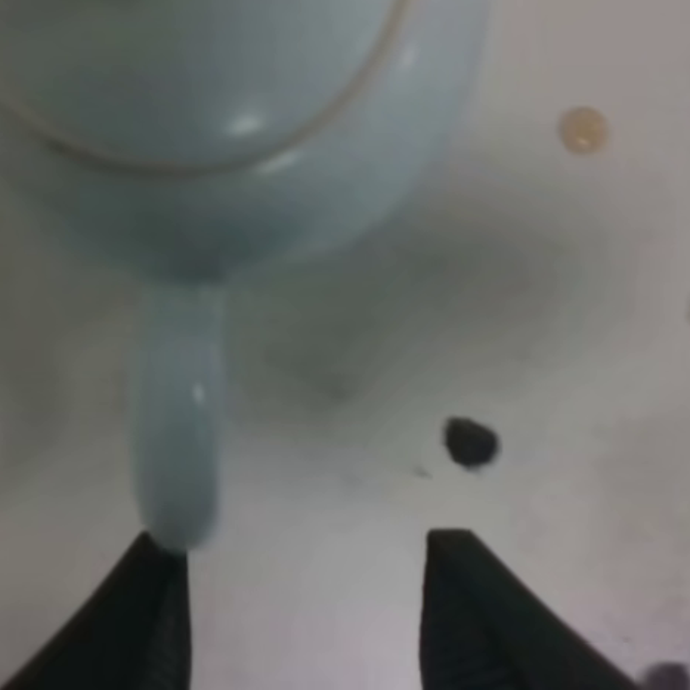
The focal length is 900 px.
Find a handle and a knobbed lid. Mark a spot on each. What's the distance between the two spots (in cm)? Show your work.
Handle: pixel (178, 380), depth ~ 16.6 cm
Knobbed lid: pixel (148, 76), depth ~ 16.2 cm
Difference across the image ~ 5.5 cm
Depth difference = 16.6 - 16.2 = 0.4 cm
Distance = sqrt(difference across the image**2 + depth difference**2) = sqrt(5.5**2 + 0.4**2) = 5.5 cm
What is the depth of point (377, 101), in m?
0.16
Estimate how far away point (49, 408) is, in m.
0.17
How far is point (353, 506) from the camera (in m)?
0.17
